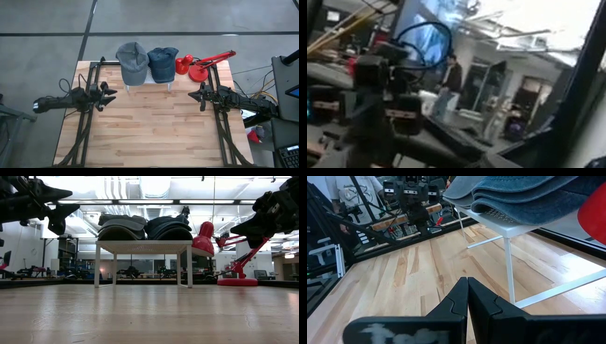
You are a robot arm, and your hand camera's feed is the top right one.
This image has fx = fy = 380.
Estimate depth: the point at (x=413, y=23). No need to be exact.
97 centimetres

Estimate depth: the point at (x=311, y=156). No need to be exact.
71 centimetres

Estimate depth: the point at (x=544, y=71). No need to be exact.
333 centimetres

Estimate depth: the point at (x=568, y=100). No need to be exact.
74 centimetres

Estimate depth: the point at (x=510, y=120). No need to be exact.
324 centimetres

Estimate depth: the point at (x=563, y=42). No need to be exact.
303 centimetres

